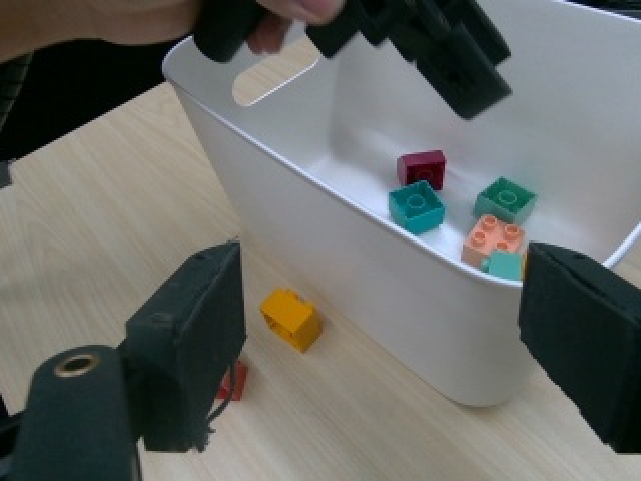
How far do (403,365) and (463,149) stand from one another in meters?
0.183

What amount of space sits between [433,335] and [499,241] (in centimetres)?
12.1

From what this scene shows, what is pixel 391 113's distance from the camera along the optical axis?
37.8 centimetres

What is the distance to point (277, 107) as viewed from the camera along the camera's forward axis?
0.338 metres

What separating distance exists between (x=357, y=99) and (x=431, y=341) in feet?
0.815

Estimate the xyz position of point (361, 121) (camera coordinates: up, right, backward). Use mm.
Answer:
(109, 38, -395)

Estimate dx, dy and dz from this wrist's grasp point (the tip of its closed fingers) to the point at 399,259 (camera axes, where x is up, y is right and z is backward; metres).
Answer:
(-0.001, 0.015, -0.053)

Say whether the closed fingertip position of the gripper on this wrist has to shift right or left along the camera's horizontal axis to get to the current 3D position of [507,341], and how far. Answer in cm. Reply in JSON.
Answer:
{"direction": "right", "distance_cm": 5.8}

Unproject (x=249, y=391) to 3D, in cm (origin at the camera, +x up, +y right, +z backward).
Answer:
(-9.6, -4.5, -27.8)

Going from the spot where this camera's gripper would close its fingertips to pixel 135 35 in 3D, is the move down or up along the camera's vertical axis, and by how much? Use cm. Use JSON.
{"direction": "up", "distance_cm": 9.8}

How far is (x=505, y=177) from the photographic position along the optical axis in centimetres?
33.0

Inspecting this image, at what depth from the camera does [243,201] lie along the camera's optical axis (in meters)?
0.286

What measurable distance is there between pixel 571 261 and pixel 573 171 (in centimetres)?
23.8

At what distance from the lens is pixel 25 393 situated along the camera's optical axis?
0.304 m

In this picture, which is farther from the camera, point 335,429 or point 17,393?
point 17,393

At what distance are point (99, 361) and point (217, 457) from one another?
221 mm

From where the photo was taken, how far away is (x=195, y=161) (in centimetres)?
43.1

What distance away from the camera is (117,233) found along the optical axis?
15.19 inches

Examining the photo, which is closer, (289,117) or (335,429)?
(335,429)

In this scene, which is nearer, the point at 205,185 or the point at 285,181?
the point at 285,181

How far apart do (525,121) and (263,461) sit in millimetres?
274

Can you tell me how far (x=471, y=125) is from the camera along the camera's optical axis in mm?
327

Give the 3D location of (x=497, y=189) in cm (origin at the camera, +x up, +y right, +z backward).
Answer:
(3.9, 13.5, -32.3)

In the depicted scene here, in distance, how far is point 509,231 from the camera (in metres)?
0.291

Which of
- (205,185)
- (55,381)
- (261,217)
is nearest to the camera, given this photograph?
(55,381)

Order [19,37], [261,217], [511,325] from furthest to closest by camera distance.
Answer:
[261,217] > [19,37] > [511,325]

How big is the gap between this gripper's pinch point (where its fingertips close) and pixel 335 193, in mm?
61
